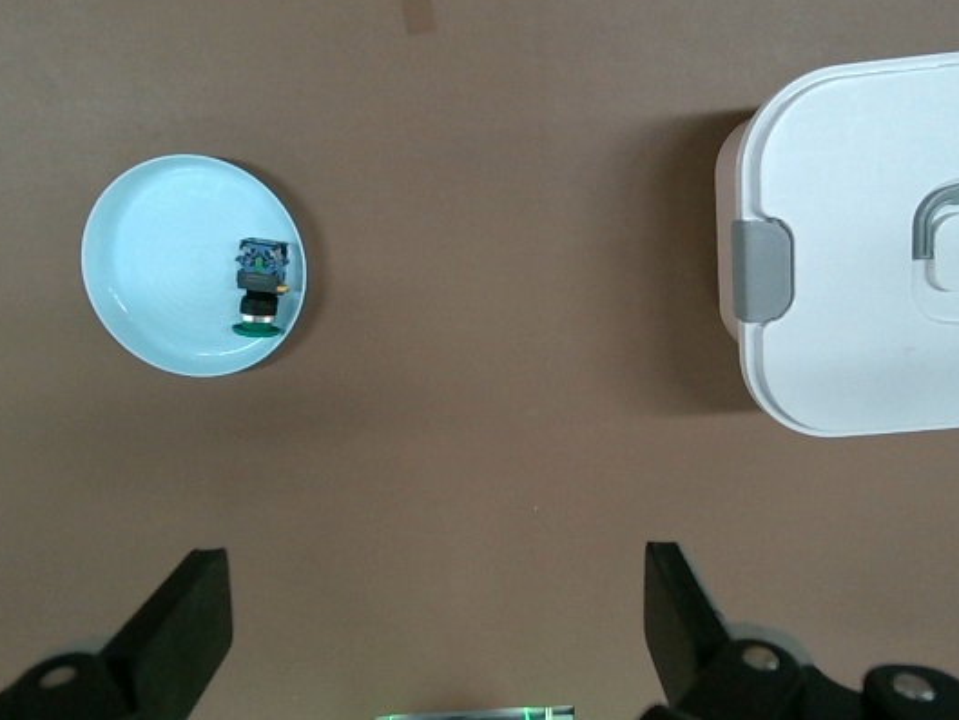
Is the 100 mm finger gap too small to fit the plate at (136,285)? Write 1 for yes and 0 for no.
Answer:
1
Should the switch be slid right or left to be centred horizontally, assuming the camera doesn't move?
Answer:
Right.
